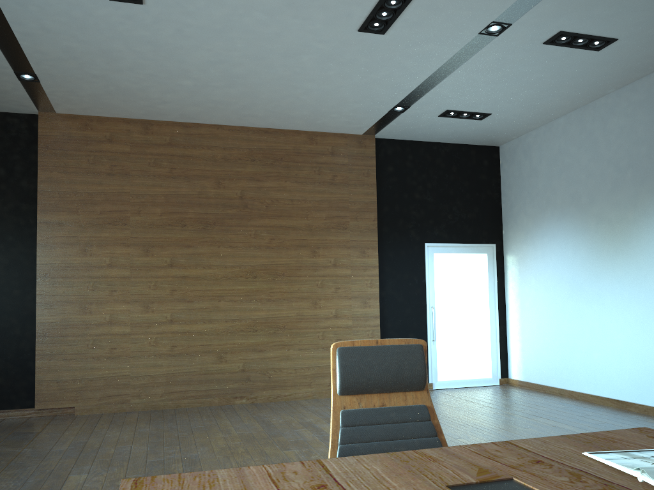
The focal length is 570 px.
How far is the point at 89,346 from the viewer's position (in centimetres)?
694

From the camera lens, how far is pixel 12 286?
6.84 metres

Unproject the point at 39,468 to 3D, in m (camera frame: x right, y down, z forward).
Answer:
(-2.31, 1.59, 4.54)

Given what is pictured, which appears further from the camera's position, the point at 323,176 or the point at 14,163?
the point at 323,176

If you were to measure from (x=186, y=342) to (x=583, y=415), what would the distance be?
189 inches

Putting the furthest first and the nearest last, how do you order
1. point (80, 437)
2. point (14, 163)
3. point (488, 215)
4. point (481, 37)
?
point (488, 215) > point (14, 163) > point (80, 437) > point (481, 37)

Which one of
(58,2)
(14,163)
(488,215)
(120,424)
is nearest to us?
(58,2)

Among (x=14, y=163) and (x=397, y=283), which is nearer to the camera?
(x=14, y=163)

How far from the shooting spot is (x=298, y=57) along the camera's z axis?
557 cm

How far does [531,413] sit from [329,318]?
286 centimetres

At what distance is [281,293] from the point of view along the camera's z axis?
7664 mm

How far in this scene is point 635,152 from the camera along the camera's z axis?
6.36 metres

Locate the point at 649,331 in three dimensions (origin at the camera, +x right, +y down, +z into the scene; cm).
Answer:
(352, 66, 618)

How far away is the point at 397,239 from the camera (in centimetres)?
831

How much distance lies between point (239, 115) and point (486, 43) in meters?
3.24

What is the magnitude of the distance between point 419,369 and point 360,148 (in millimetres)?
6276

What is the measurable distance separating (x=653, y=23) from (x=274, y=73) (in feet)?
11.8

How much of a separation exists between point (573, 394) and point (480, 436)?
2585 millimetres

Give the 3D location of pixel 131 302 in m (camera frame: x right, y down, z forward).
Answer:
(-2.45, 0.40, 7.12)

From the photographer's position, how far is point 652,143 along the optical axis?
614 centimetres

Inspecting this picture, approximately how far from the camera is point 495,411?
653 cm

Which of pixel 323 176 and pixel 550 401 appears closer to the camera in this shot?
pixel 550 401

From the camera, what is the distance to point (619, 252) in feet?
21.6
